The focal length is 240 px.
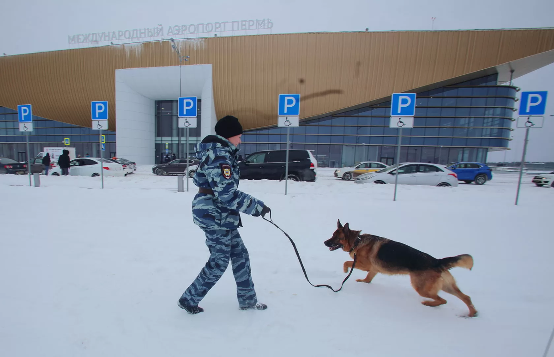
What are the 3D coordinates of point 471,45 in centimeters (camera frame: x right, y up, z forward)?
(1844, 1260, 2238)

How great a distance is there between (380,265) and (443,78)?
1097 inches

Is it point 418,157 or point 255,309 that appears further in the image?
point 418,157

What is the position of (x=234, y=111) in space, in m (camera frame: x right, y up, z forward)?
(-4.73, 7.45, 26.45)

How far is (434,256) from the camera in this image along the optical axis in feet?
12.4

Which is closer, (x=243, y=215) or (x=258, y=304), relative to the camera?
(x=258, y=304)

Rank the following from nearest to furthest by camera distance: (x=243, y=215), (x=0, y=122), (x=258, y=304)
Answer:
(x=258, y=304), (x=243, y=215), (x=0, y=122)

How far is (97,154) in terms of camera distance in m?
33.0

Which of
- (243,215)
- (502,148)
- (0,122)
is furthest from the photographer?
(0,122)

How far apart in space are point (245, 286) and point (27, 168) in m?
22.8

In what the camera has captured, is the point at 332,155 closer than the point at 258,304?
No

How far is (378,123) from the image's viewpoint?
2723 centimetres

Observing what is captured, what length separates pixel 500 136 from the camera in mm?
26188

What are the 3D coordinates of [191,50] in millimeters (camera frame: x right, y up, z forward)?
(-8965, 13388, 24719)

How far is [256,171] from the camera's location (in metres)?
12.0

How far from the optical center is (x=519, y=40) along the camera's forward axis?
856 inches

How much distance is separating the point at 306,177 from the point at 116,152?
93.0 ft

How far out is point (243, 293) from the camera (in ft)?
7.52

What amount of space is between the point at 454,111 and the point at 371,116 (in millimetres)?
8748

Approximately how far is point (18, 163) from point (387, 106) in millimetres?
32947

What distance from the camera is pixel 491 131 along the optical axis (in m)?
26.1

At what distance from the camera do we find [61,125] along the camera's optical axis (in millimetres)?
32344

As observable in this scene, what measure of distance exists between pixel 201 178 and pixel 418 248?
384 centimetres
